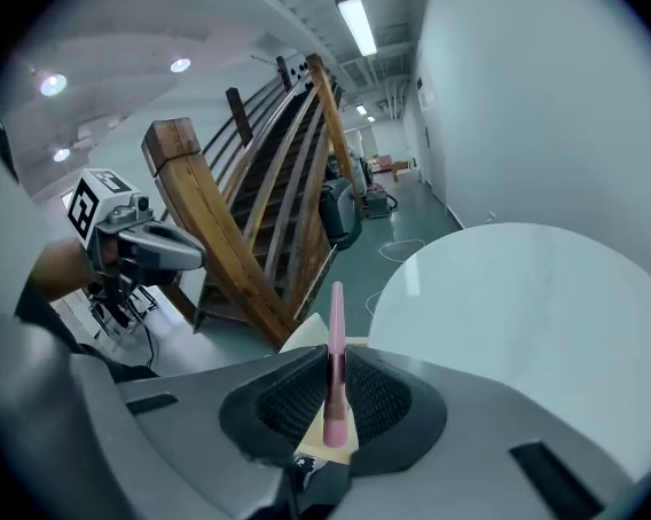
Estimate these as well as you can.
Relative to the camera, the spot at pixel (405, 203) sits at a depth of 2.61 m.
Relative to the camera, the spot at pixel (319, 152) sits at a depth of 1.69 m.
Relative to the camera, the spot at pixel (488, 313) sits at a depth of 0.15 m.
